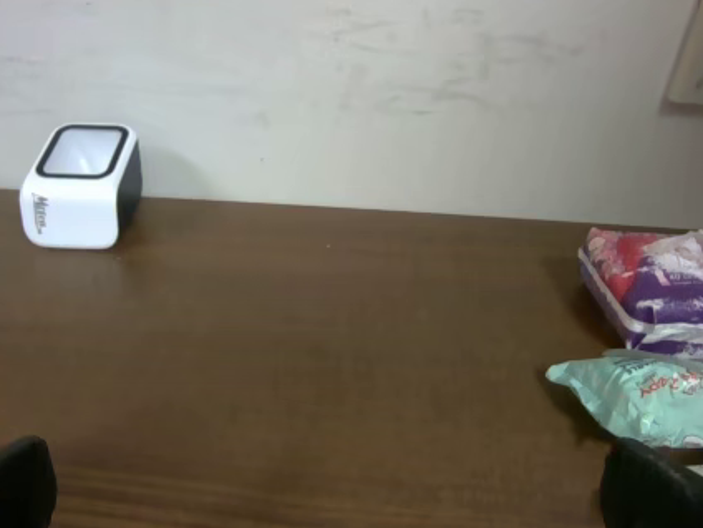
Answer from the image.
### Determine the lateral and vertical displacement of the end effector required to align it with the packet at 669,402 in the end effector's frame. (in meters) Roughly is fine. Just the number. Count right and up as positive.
(0.20, -0.13)

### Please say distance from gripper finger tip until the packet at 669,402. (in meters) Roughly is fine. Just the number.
0.30

